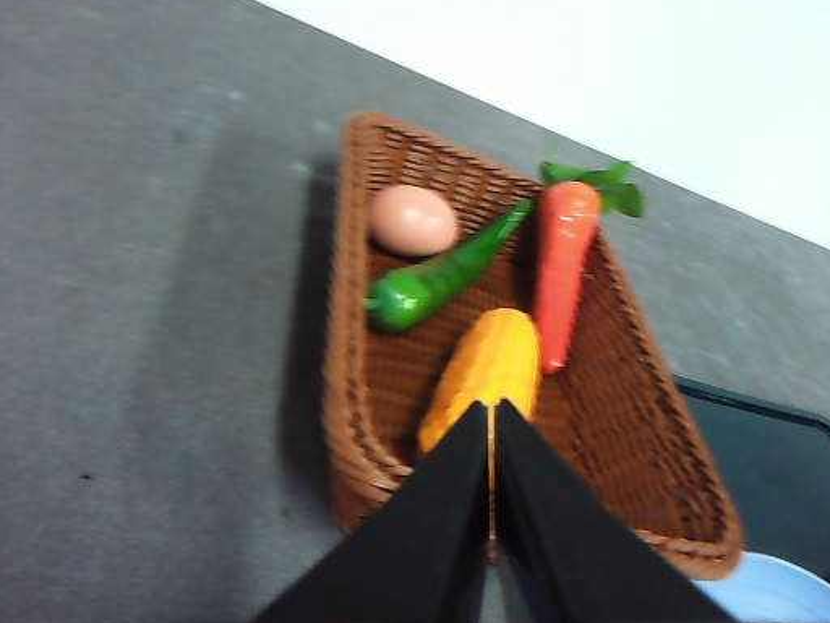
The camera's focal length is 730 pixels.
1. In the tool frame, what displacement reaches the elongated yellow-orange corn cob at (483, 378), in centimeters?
Shift 0.5 centimeters left, 10.6 centimeters down and 19.0 centimeters forward.
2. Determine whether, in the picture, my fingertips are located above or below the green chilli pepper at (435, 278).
The fingertips appear below the green chilli pepper at (435, 278) in the picture.
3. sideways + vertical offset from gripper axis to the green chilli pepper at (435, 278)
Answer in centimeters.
To line the gripper up with the green chilli pepper at (435, 278) in its own frame, it should move 3.3 centimeters left and 9.1 centimeters down.
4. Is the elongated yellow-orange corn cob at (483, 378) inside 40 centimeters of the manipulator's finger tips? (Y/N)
Y.
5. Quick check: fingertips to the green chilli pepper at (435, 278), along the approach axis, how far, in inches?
I'd say 10.7 inches.
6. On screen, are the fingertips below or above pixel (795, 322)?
In the image, the fingertips are below pixel (795, 322).
